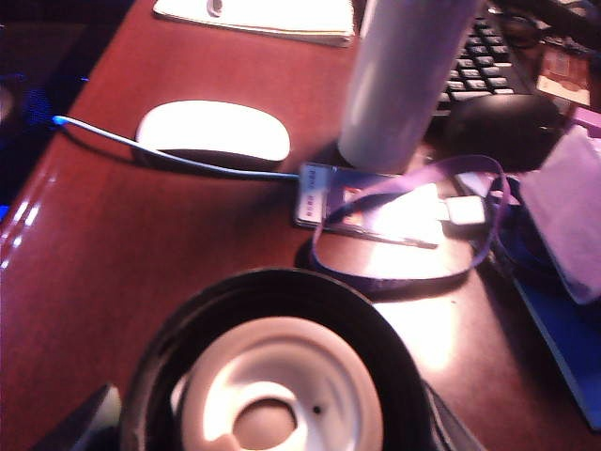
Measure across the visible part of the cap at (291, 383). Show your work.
True span ~ 4.0 cm
Edge pixels: (183, 383), (373, 383)
Span in pixels = 373 - 183 = 190 px
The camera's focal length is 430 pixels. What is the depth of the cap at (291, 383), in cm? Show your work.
Distance from the camera = focal length * true span / span in pixels = 430 * 4.0 / 190 = 9.1 cm
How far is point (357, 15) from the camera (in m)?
0.514
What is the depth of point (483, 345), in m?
0.254
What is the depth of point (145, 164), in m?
0.313
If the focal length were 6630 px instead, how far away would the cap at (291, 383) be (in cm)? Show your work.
Distance from the camera = focal length * true span / span in pixels = 6630 * 4.0 / 190 = 139.6 cm
